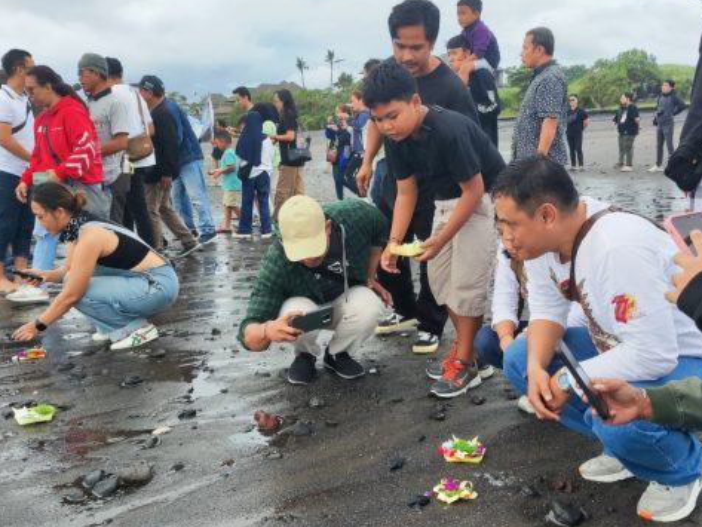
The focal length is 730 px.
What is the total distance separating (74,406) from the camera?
4.64 m

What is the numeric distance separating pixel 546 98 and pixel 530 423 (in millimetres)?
2810

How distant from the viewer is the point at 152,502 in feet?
10.9

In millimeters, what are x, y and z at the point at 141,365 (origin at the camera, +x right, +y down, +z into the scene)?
(-1497, 737, 5340)

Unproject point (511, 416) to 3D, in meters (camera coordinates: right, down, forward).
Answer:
(0.89, 0.85, 3.99)

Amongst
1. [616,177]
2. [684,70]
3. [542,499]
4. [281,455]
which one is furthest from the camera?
[684,70]

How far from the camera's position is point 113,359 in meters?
5.52

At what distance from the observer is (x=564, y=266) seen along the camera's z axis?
3.08 metres

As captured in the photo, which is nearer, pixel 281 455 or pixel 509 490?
pixel 509 490

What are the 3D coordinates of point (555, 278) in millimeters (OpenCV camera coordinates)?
(899, 65, 3154)

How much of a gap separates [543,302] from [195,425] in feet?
7.01

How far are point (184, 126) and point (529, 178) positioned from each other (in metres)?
7.40

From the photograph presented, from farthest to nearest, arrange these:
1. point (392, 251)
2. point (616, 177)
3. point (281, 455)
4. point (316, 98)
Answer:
1. point (316, 98)
2. point (616, 177)
3. point (392, 251)
4. point (281, 455)

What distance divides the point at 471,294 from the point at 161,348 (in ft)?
8.49

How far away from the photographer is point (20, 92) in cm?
770

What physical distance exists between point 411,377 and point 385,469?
4.31 feet

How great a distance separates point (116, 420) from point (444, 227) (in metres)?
2.23

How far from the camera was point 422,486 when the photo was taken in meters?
3.30

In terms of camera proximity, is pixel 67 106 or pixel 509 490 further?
pixel 67 106

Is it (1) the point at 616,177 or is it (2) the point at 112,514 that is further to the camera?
(1) the point at 616,177

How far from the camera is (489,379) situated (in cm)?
463

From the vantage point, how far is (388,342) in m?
5.62

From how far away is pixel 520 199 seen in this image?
286 cm
